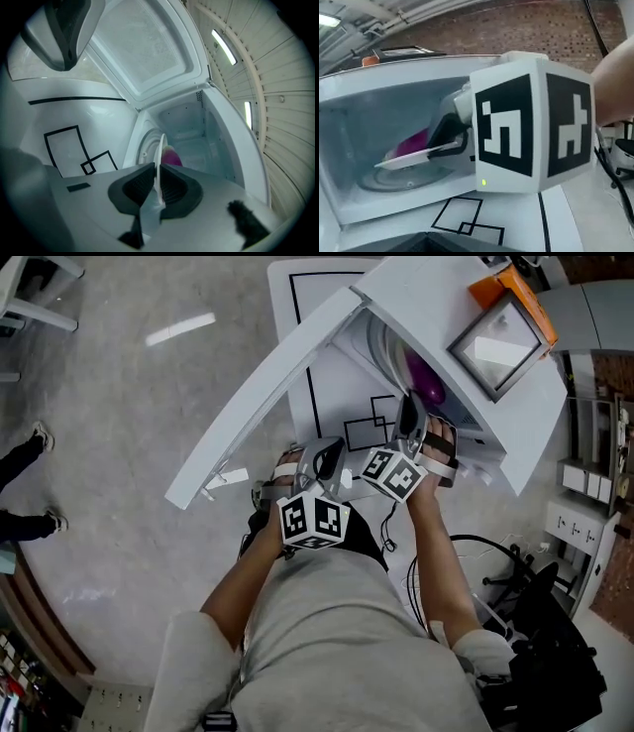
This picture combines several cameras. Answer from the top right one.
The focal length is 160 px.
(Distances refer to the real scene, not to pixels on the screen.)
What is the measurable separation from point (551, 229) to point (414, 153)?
23.3 cm

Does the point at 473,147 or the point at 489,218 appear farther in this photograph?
the point at 489,218

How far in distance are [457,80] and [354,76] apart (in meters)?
0.161

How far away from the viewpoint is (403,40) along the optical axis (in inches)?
105.15

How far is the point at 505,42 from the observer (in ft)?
8.252

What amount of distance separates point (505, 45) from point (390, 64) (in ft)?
8.721

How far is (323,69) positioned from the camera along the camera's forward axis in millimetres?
2591

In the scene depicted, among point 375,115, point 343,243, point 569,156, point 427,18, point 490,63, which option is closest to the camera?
point 569,156

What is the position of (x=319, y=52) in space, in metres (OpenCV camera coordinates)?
(-2.879, -1.638, 2.151)

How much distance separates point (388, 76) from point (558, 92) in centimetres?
20.3

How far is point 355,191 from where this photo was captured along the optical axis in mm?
222

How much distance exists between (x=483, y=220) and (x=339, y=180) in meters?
0.274

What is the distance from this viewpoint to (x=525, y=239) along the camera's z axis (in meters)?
0.193

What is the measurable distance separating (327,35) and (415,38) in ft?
5.251

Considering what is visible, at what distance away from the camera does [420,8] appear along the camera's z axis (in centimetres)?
230.9

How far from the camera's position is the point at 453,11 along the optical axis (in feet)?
8.237

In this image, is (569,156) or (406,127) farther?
(406,127)

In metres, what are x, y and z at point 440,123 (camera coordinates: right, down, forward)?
(-0.045, -0.004, 0.201)

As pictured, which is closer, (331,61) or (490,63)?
(490,63)

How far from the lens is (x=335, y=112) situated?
0.893 ft

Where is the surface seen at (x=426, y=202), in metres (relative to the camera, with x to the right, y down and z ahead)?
(-0.083, 0.133, 0.250)

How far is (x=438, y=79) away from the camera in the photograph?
0.240 m

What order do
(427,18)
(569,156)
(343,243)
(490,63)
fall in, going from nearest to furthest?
(569,156), (343,243), (490,63), (427,18)
